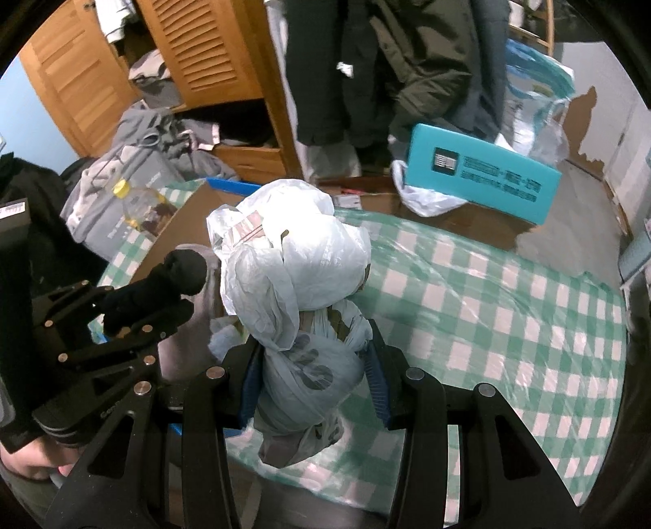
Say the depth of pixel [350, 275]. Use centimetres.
About 10.0 centimetres

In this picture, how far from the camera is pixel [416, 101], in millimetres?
About 357 millimetres

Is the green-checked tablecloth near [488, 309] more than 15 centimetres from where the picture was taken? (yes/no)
Yes

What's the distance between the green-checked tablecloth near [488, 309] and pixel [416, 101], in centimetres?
About 36.8 centimetres

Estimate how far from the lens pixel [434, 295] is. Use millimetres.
About 314 millimetres

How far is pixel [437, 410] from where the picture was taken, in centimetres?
About 5.6 centimetres

